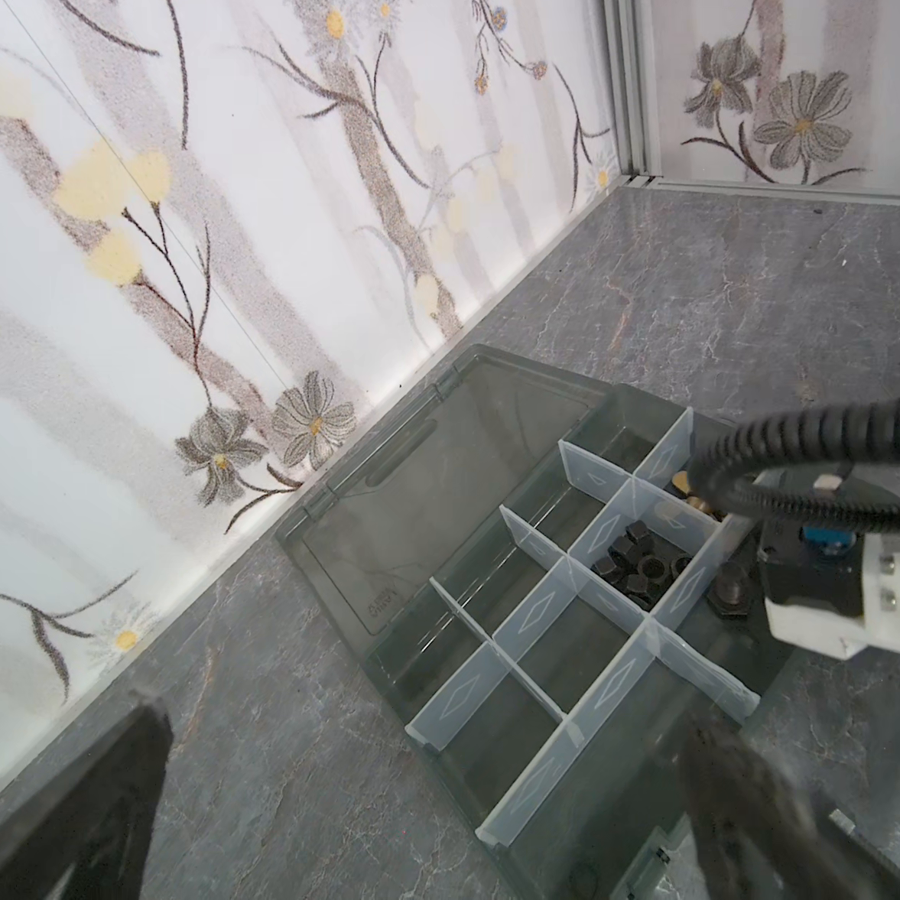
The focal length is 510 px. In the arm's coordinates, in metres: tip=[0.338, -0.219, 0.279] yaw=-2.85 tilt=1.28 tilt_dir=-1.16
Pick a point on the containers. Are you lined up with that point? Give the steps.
Containers: at (537, 618)
Going straight down, the gripper lands at: (605, 894)
Error right in the image ≈ -0.006 m
Error up in the image ≈ 0.134 m
Image right, in the arm's axes = (cos(yaw), sin(yaw)) = (cos(-2.85), sin(-2.85)) = (-0.958, -0.287)
Image up, in the arm's axes = (-sin(yaw), cos(yaw)) = (0.287, -0.958)
Move = error right × image right + error up × image up = -0.006 × (-0.958, -0.287) + 0.134 × (0.287, -0.958) = (0.044, -0.127) m
Goal = tip + move = (0.338, -0.219) + (0.044, -0.127) = (0.382, -0.346) m
Distance to move = √(0.044² + (-0.127)²) = 0.134 m
Lined up (within 0.02 m)? 0.134 ≥ 0.02, so no
